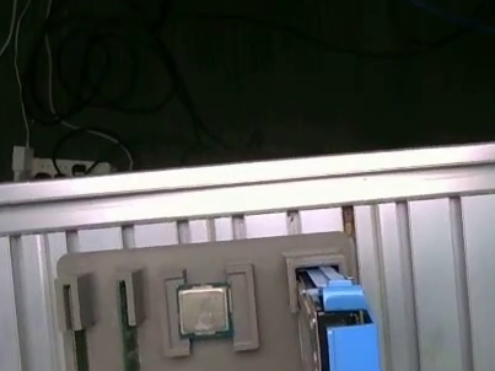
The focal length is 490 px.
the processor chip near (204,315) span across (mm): 33
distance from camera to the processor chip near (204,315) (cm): 33.0
